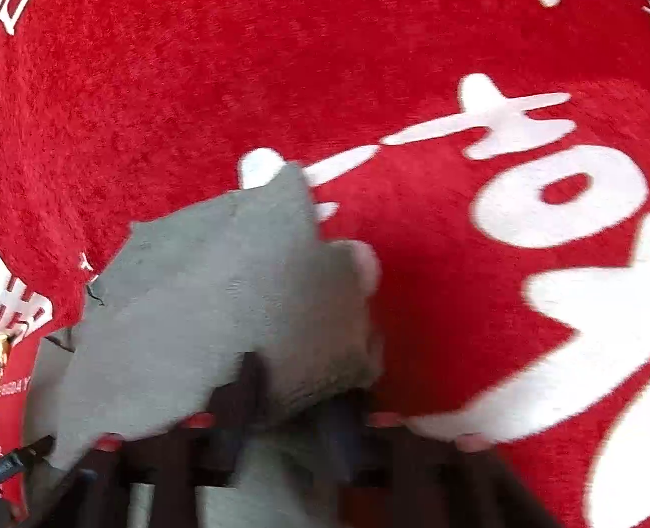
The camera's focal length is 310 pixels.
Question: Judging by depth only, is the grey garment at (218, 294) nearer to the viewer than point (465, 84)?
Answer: Yep.

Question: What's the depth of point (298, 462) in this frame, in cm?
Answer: 10 centimetres or so.

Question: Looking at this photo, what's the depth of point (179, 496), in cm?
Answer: Roughly 5 centimetres.

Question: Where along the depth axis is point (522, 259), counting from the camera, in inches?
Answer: 5 inches, roughly.

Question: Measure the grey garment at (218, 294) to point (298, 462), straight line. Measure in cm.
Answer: 10 centimetres

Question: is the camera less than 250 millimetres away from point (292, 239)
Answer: Yep.

